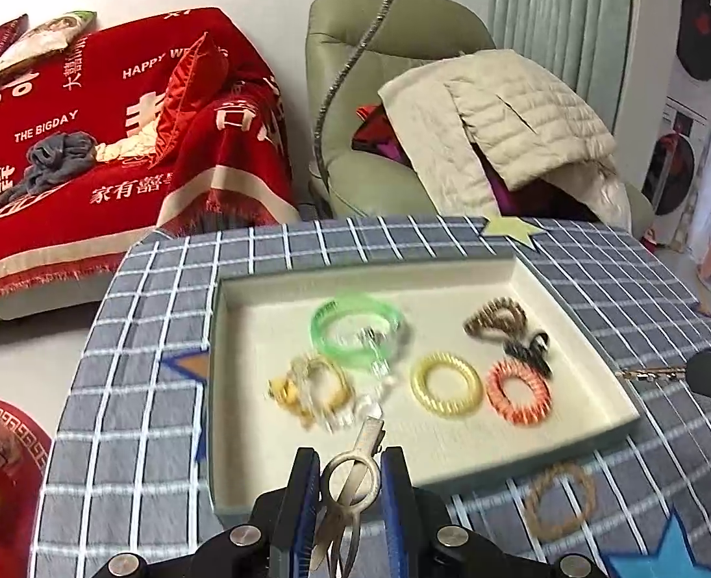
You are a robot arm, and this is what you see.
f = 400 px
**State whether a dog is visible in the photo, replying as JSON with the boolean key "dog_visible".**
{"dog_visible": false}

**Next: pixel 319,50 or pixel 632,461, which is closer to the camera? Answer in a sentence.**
In the depth comparison of pixel 319,50 and pixel 632,461, the closer one is pixel 632,461.

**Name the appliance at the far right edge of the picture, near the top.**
It is a white front-loading machine with a round dark door, like a washing machine.

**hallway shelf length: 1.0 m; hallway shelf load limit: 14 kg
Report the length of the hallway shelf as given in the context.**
The hallway shelf is 1.0 m long.

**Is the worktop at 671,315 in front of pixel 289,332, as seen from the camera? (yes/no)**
no

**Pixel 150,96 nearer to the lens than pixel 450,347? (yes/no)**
no

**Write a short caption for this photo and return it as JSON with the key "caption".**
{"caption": "A gripper reaches toward a tray of colorful hair ties on a checked tablecloth in a living room."}

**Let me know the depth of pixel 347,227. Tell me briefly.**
Along the camera's viewing axis, pixel 347,227 is 48.3 centimeters out.

